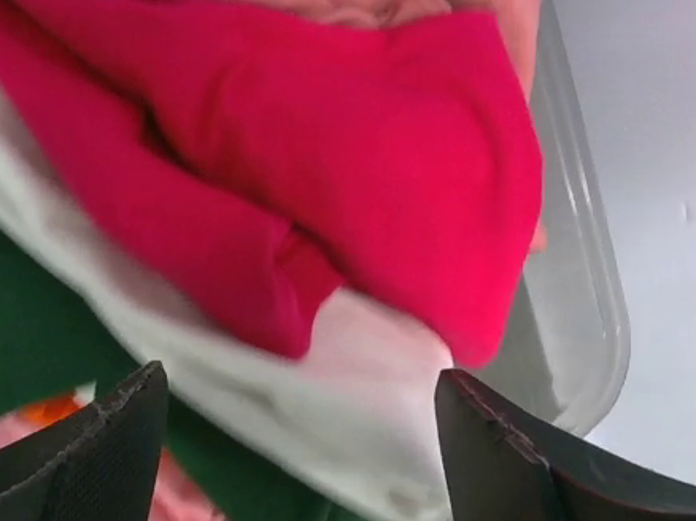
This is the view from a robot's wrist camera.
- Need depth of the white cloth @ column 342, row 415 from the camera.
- 0.158 m.
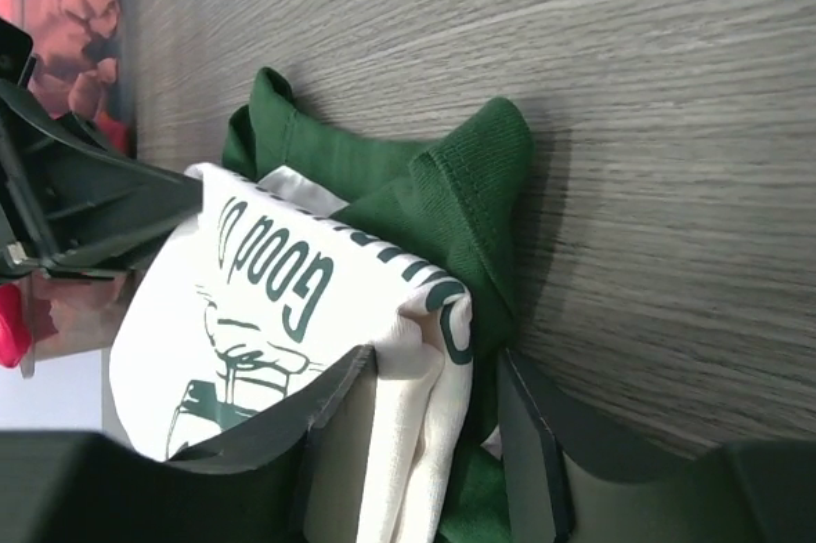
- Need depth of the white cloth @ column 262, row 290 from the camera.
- 0.186 m.
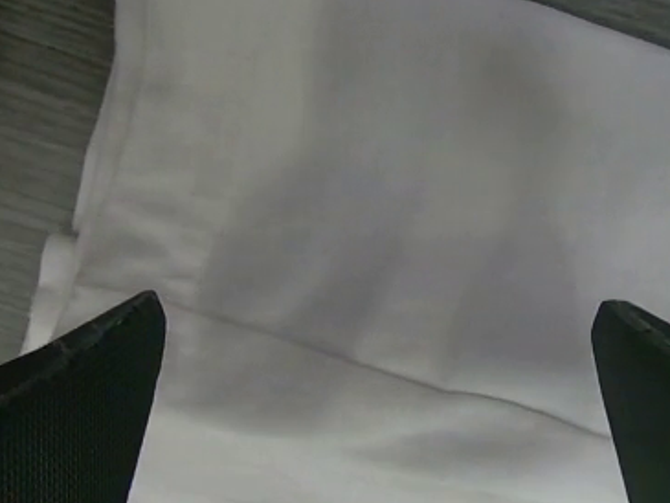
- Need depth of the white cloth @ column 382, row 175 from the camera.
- 0.169 m.
